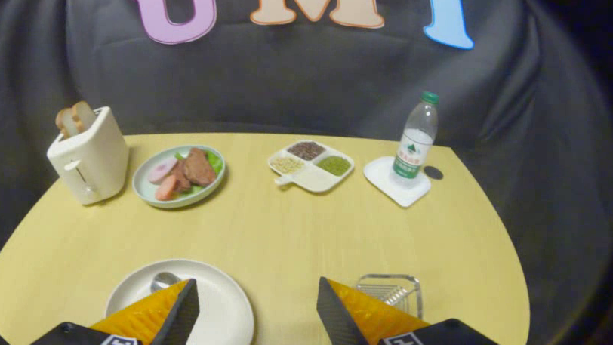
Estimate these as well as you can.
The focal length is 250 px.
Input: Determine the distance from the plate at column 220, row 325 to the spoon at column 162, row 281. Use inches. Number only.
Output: 4.4
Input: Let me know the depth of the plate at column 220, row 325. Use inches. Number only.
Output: 9.5
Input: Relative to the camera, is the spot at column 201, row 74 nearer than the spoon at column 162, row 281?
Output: no
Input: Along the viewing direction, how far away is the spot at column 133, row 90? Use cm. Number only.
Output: 64.6
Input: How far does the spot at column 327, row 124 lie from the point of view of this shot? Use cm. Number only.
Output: 74.1
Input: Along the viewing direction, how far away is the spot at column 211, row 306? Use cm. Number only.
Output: 26.3
